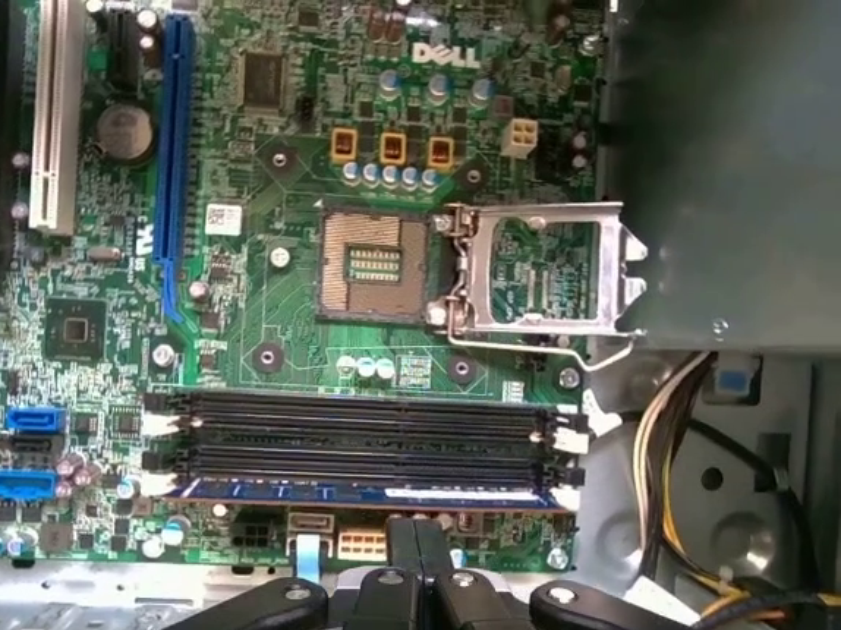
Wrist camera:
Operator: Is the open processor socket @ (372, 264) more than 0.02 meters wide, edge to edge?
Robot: Yep
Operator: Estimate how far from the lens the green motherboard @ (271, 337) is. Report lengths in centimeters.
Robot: About 22.0 centimeters.
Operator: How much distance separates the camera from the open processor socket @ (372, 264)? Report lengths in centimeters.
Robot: Close to 22.1 centimeters.
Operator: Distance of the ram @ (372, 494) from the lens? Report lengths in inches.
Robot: About 8.1 inches.
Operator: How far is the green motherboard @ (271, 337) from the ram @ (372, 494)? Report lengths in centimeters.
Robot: 7.0 centimeters or so.
